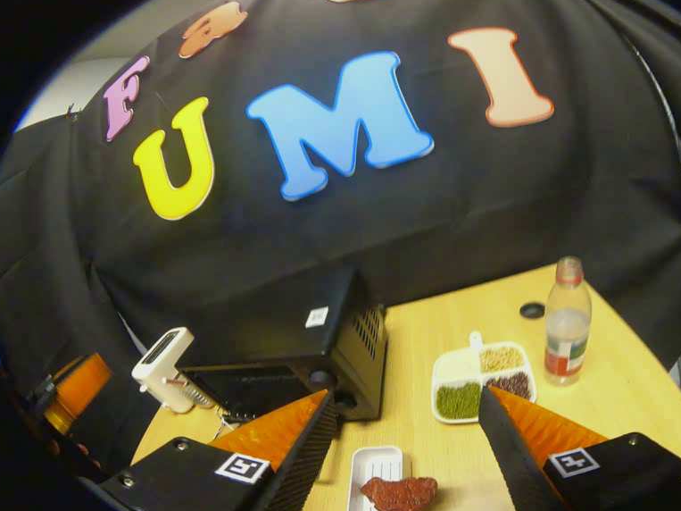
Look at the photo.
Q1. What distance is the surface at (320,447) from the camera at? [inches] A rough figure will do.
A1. Close to 4 in.

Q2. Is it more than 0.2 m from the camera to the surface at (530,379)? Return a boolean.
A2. True

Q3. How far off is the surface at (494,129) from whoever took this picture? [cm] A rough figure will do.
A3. Maybe 44 cm.

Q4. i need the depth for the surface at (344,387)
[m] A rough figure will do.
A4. Roughly 0.35 m from the viewpoint.

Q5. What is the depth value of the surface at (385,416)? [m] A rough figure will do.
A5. Roughly 0.39 m.

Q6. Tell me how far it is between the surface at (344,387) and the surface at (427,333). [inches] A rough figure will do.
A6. Close to 10 in.

